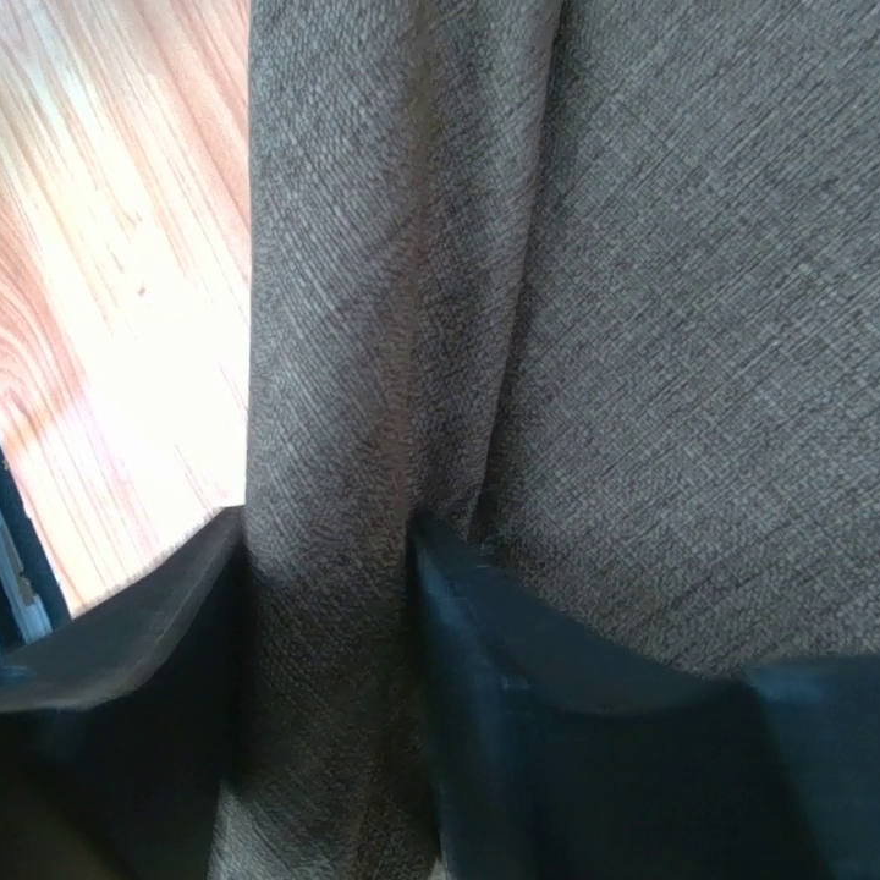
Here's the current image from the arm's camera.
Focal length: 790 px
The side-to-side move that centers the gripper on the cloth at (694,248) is 0.057 meters right.
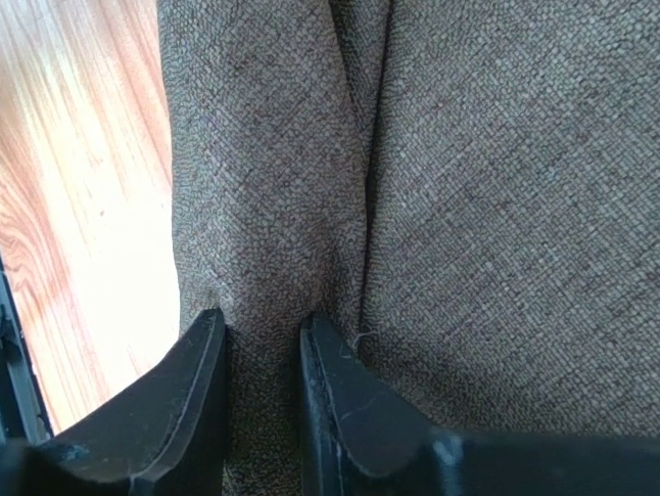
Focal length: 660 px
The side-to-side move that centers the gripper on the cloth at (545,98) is 0.052 meters right.
